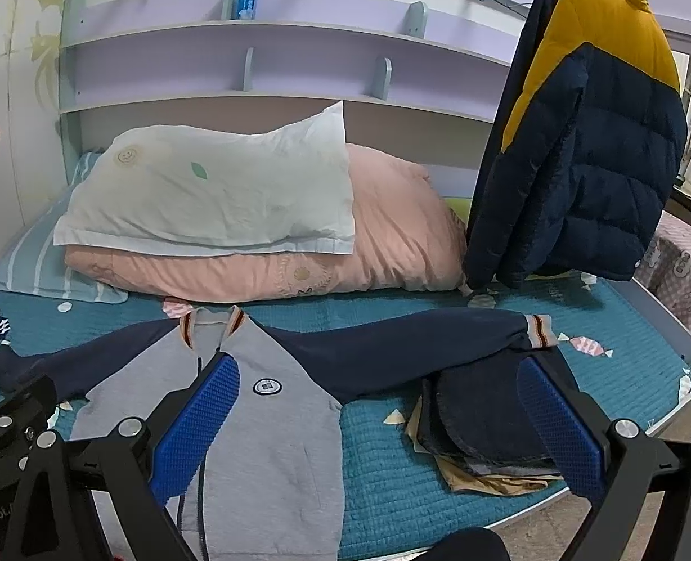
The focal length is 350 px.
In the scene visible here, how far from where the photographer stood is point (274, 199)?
2.362ft

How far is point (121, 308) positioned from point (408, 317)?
64.5 centimetres

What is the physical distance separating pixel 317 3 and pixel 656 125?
3.580 feet

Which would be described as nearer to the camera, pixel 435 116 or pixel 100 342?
pixel 100 342

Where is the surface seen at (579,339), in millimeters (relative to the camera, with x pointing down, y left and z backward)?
(166, -612, -755)

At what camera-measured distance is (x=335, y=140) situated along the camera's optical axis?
31.73 inches

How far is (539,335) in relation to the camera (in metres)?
0.562

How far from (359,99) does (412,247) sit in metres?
0.585

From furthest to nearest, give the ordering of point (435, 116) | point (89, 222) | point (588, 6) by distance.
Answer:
1. point (435, 116)
2. point (89, 222)
3. point (588, 6)

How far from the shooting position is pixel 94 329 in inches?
24.43

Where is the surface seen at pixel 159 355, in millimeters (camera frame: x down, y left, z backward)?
(149, 367, -602)

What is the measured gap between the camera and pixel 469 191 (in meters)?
1.379

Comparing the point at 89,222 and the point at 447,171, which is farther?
the point at 447,171

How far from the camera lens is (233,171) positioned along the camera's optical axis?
73.5 cm

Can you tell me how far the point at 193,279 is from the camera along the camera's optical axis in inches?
28.19

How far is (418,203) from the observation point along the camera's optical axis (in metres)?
0.816

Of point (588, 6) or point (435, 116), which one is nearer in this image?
point (588, 6)

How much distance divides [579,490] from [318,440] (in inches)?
19.48

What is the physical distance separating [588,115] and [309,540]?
35.09 inches

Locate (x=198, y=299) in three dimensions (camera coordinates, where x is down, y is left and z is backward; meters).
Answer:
(0.045, 0.329, -0.730)

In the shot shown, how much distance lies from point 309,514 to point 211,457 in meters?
0.171

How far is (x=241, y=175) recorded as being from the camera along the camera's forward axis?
73.4 cm

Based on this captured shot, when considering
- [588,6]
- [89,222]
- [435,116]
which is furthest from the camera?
[435,116]
